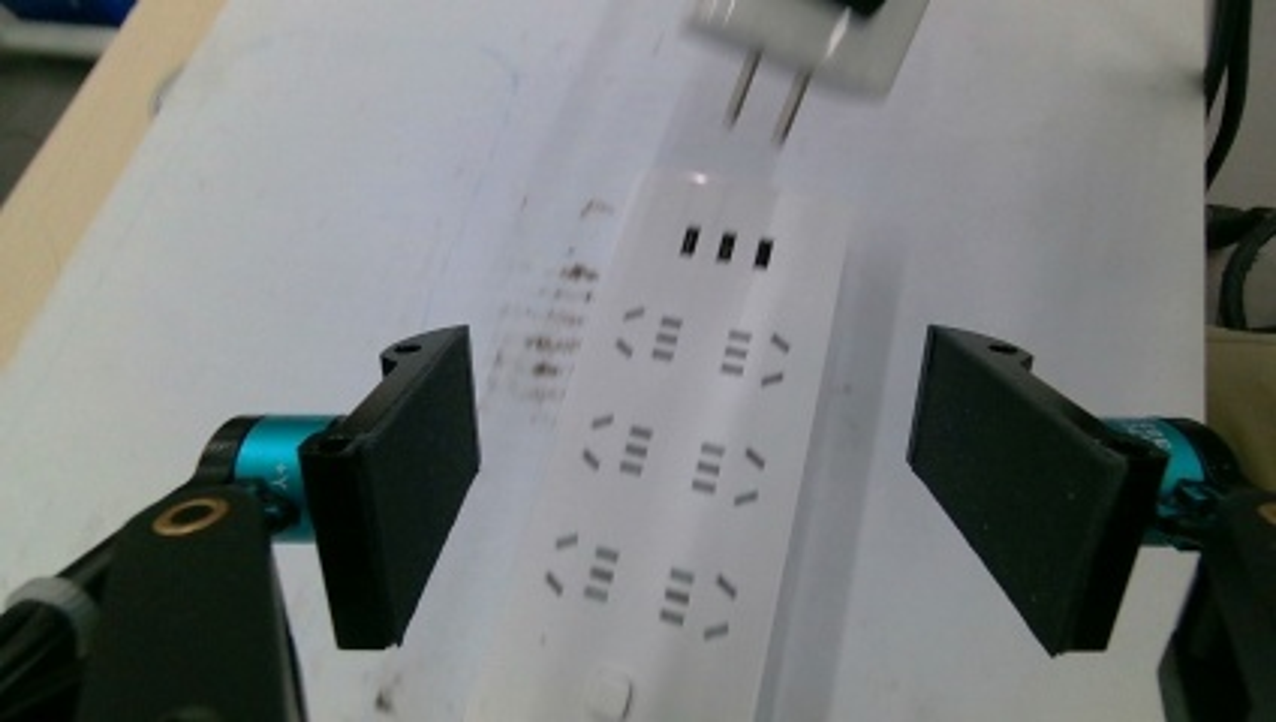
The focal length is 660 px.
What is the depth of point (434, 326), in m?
0.28
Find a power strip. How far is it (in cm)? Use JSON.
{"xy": [645, 597], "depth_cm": 20.6}
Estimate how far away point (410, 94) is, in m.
0.33
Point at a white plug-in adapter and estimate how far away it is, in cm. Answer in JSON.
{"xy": [844, 43], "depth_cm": 19.1}
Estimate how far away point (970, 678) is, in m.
0.21
